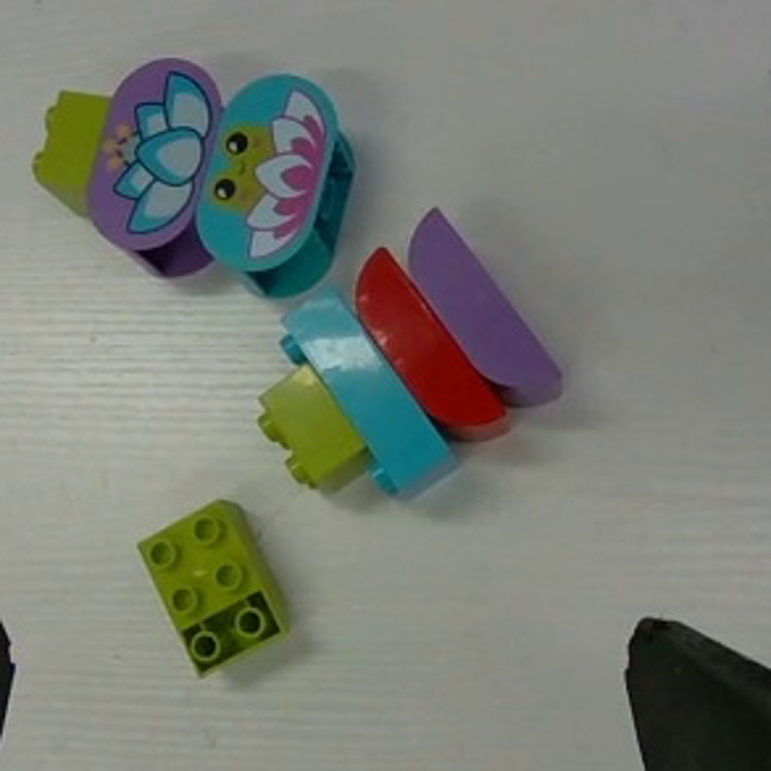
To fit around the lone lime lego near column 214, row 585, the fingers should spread 3.4 centimeters.
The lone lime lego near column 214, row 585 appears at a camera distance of 32.0 centimeters.
